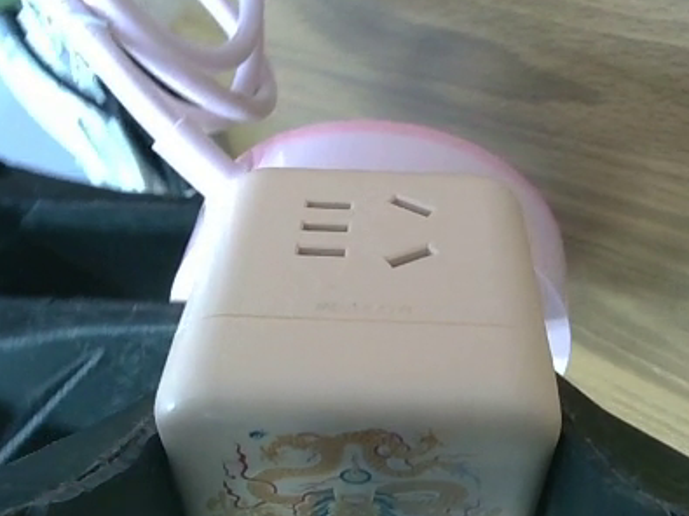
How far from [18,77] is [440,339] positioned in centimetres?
44.1

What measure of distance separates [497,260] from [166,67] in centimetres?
9.9

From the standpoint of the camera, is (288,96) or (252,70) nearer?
(252,70)

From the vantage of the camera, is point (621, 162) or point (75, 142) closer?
point (621, 162)

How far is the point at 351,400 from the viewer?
0.09 meters

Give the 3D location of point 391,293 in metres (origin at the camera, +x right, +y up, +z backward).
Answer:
(0.007, -0.005, -0.104)

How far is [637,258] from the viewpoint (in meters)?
0.19

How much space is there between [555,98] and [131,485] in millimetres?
150

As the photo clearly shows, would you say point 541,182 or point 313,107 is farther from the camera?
point 313,107

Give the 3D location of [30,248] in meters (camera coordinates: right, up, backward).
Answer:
(-0.090, 0.003, -0.204)

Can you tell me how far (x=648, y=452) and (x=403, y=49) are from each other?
173 millimetres

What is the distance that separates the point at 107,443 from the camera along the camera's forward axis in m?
0.10

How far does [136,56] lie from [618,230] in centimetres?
13.7

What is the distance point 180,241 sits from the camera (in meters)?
0.20

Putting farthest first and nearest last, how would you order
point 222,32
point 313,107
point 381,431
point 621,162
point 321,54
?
point 222,32
point 313,107
point 321,54
point 621,162
point 381,431

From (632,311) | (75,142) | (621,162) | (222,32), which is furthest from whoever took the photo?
(75,142)

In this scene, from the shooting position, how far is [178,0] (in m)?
0.34

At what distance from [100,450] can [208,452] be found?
14 millimetres

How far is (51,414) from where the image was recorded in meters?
0.19

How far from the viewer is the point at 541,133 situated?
20.0 centimetres

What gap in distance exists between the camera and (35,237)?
0.20 meters

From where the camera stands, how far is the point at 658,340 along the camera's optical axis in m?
0.20

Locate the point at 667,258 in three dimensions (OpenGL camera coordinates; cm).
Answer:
(9.0, 0.0, -18.6)
